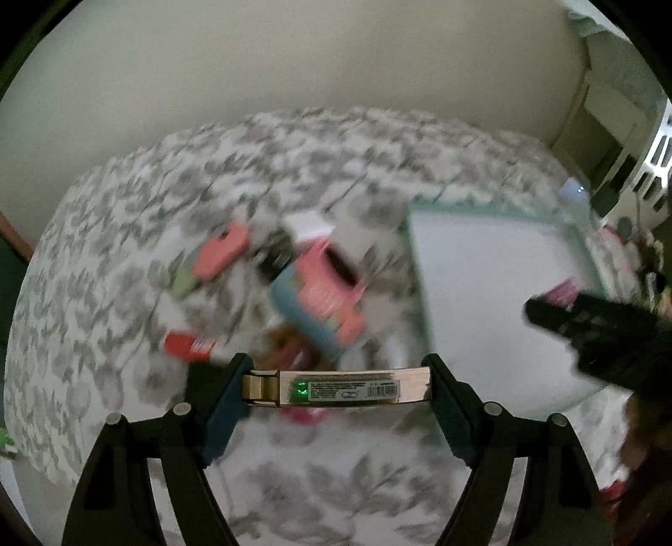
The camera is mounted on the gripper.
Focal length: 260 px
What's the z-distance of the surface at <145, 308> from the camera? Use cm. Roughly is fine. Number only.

23

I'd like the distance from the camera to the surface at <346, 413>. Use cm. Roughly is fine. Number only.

19

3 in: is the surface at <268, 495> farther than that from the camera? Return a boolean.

true

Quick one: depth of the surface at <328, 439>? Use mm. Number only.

180

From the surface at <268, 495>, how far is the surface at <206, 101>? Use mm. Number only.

639

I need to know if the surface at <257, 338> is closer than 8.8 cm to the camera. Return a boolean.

false

